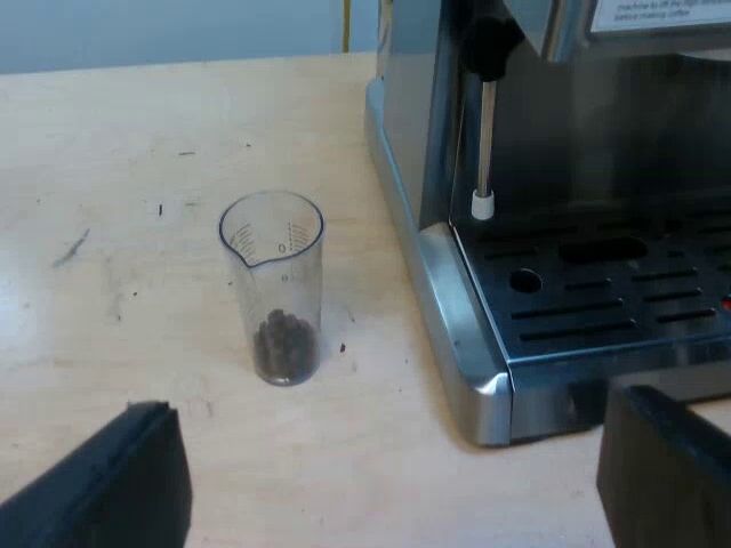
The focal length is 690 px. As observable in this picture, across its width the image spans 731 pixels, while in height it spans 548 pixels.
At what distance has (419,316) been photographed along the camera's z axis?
45.3 centimetres

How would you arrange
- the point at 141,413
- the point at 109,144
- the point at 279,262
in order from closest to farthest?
the point at 141,413, the point at 279,262, the point at 109,144

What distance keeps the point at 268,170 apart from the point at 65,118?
18.4 cm

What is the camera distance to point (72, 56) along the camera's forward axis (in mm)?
1002

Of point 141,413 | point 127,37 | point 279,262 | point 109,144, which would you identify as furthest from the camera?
point 127,37

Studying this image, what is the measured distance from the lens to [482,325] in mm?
379

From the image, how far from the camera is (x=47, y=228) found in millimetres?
496

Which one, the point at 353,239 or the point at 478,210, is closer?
the point at 478,210

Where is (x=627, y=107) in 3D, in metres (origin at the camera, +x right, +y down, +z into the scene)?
(0.145, -0.105, 0.400)

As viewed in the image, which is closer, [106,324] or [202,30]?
[106,324]

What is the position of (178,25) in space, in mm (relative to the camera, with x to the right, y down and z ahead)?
(-283, -384, 1009)

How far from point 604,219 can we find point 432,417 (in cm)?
16.7

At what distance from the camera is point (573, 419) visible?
0.38 meters

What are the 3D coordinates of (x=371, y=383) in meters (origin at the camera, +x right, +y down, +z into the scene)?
(-0.002, 0.055, 0.417)

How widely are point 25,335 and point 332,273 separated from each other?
196 millimetres

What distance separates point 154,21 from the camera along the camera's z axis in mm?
996

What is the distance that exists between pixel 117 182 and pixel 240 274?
0.24 meters

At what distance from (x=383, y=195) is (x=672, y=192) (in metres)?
0.20

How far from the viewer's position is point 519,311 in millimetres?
386

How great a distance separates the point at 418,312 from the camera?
1.496 feet

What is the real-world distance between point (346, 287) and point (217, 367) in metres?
0.10

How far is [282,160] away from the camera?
1.832 ft

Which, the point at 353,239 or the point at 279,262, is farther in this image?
the point at 353,239
